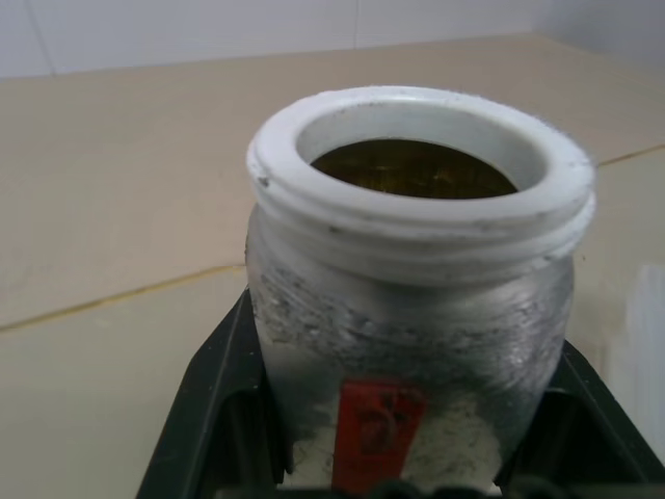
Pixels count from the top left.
**Question:** depth of the surface at (429, 472)
**Answer:** Approx. 61 mm

**Question:** which is deeper the surface at (56, 263) or the surface at (428, 362)
**Answer:** The surface at (56, 263)

**Question:** Hey, which is nearer the camera, the surface at (301, 245) or the surface at (12, 339)?
**Answer:** The surface at (301, 245)

**Question:** Would the surface at (549, 412) be more than 42 mm from the camera in this shot?
**Answer:** Yep

**Question:** Along the viewing direction, how far away is the surface at (394, 357)?
**Answer:** Approx. 53 mm

**Question:** For the log: distance between the surface at (56, 263) and the surface at (429, 472)?
**Answer:** Approx. 224 mm

